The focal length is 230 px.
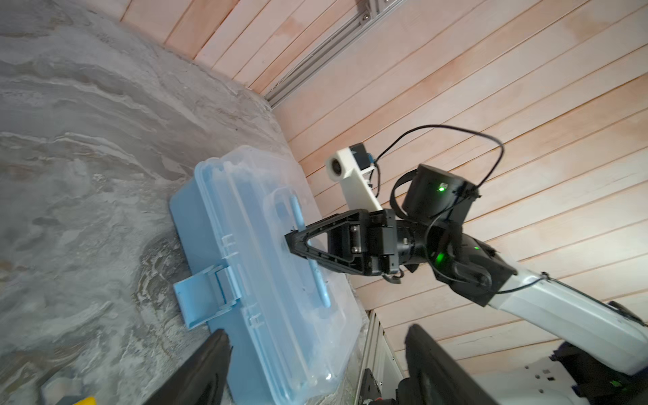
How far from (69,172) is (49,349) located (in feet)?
0.465

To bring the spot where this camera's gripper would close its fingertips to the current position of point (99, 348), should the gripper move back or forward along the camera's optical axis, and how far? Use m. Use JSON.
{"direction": "forward", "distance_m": 0.088}

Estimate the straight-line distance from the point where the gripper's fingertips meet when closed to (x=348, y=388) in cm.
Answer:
46.0

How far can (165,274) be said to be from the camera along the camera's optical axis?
247mm

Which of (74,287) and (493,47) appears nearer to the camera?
(74,287)

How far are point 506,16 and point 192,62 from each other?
733 mm

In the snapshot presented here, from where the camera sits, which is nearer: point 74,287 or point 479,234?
point 74,287

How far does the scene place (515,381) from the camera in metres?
0.347

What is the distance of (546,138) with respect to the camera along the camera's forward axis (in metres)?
0.558

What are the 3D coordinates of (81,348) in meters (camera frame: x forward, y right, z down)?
(0.174, -0.182, 0.100)

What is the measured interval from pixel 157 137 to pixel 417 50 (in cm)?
65.6

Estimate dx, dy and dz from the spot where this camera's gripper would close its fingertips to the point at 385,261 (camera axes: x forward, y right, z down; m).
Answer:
(0.144, 0.072, 0.000)

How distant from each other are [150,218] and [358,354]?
1.691ft

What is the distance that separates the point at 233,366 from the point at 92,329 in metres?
0.127

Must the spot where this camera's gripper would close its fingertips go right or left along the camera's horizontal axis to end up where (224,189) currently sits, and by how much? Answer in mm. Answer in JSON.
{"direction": "left", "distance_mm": 95}

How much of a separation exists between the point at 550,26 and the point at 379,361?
876 mm

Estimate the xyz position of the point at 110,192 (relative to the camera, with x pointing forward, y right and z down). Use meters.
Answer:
(0.234, -0.214, -0.017)

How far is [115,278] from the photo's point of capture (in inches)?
8.23

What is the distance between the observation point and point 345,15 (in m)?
0.612

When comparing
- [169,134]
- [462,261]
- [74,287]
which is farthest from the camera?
[169,134]

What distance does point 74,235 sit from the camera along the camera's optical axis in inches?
7.75

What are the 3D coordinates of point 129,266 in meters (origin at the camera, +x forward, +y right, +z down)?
(0.222, -0.184, 0.052)

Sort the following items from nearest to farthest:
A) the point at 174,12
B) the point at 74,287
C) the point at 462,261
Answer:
the point at 74,287
the point at 462,261
the point at 174,12

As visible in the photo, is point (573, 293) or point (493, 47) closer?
point (573, 293)

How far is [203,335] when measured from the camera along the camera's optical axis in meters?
0.253

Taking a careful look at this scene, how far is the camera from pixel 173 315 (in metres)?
0.237

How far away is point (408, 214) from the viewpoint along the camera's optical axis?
294 millimetres
